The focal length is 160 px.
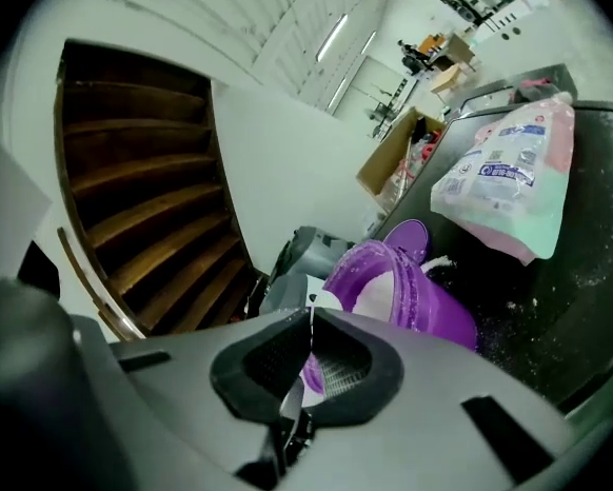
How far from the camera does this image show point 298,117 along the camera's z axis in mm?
1106

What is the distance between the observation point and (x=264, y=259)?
1.785 metres

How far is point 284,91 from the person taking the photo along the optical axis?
2050mm

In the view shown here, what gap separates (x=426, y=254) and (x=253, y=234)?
1591 mm

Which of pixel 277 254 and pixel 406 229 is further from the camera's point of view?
pixel 277 254

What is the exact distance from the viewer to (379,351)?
0.057m

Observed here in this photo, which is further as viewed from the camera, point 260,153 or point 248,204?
point 248,204

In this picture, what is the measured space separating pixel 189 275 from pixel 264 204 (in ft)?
2.935

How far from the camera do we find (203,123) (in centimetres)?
108.3

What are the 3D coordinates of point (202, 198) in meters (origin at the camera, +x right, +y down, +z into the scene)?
(-0.873, -0.378, 1.175)

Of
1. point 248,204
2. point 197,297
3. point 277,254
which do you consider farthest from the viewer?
point 277,254

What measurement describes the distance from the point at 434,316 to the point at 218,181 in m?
1.716

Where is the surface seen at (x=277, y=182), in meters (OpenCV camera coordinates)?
(-0.266, -0.564, 1.366)

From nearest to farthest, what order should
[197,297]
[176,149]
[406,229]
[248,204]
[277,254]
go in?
[406,229], [176,149], [197,297], [248,204], [277,254]

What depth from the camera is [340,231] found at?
1.536 m

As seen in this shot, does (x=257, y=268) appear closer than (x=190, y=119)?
No

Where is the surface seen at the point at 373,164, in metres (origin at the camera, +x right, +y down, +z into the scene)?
(0.367, -0.441, 0.767)

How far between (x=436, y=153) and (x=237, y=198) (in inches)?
61.20

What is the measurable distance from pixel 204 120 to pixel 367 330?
5.947 feet

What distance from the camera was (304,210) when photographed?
146.6 centimetres

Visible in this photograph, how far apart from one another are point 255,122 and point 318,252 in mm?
1233

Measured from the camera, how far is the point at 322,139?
3.854 feet

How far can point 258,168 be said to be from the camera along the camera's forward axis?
131.4 cm
